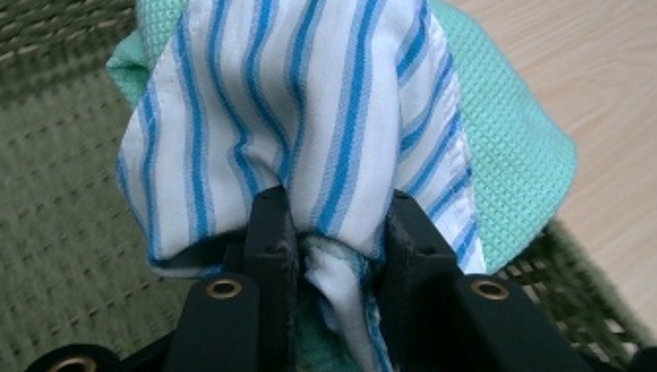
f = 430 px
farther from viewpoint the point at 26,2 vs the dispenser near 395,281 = Dispenser not found.
